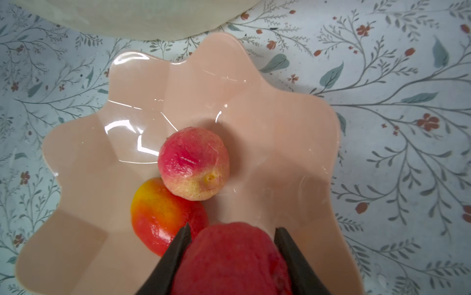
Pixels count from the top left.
Question: Treating the picture as a map oriented with south at the top, which is further south: the pink-red fruit at [193, 163] or the red-yellow mango?
a) the red-yellow mango b) the pink-red fruit
Answer: b

Question: With pixel rows counted downward from the top edge, which has the larger row number, the red fruit at [229, 255] or the pink-red fruit at [193, 163]?
a) the red fruit b) the pink-red fruit
Answer: a

Question: Sorting objects by depth in ascending order, with depth measured from the camera, which comes last, the red-yellow mango or the red fruit at [229, 255]?
a) the red fruit b) the red-yellow mango
Answer: b

Question: If the robot turns its camera a little to the left, does the red-yellow mango move toward the middle of the view?
a) yes b) no
Answer: a

Question: Under the convention that brightness falls off with distance from the lens in a depth image, which object shows up more dimly, the red fruit at [229, 255] or the red-yellow mango?
a) the red fruit b) the red-yellow mango
Answer: b

